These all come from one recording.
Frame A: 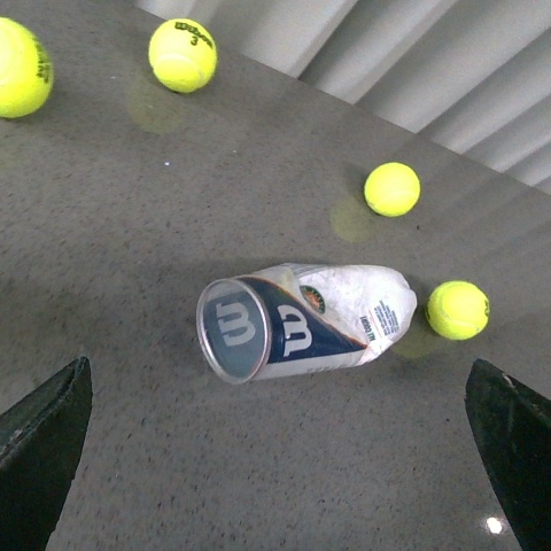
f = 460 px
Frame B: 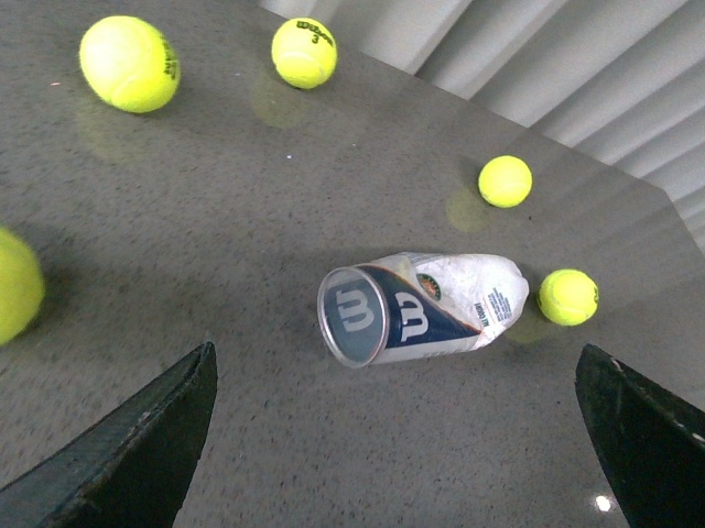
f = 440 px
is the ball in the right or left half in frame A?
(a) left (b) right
a
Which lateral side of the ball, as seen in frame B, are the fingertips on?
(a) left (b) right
b
